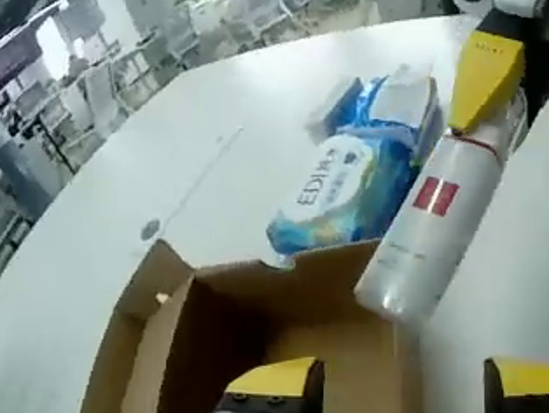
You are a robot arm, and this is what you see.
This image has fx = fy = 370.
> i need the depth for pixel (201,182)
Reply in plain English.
The range from the camera to pixel (201,182) is 22.5 in.
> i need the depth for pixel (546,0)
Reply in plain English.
The range from the camera to pixel (546,0) is 4.6 in.
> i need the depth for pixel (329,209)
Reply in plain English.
The range from the camera to pixel (329,209) is 12.0 in.
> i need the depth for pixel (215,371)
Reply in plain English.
The range from the camera to pixel (215,371) is 10.4 in.
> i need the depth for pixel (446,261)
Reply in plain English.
The range from the camera to pixel (446,261) is 5.1 in.
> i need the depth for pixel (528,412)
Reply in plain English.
The range from the camera to pixel (528,412) is 2.5 in.
